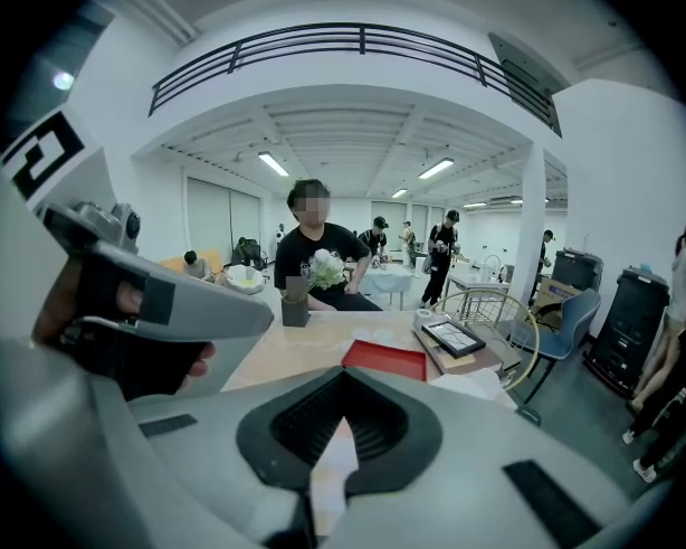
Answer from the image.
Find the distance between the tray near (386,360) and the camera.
about 37.8 cm
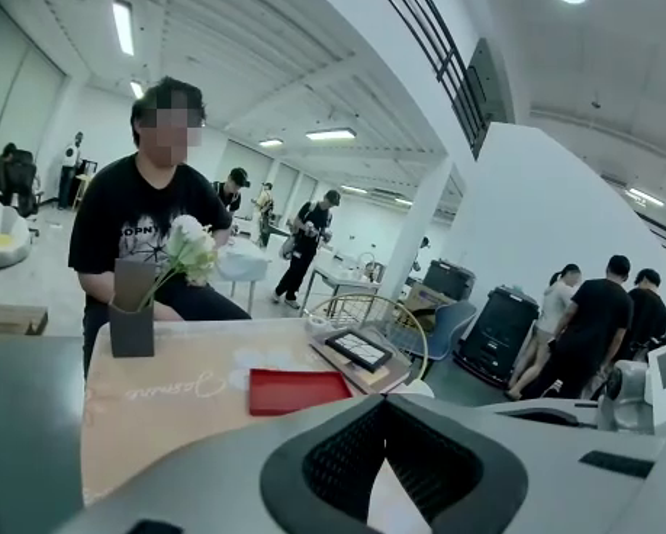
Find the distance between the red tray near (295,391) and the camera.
about 38.5 cm
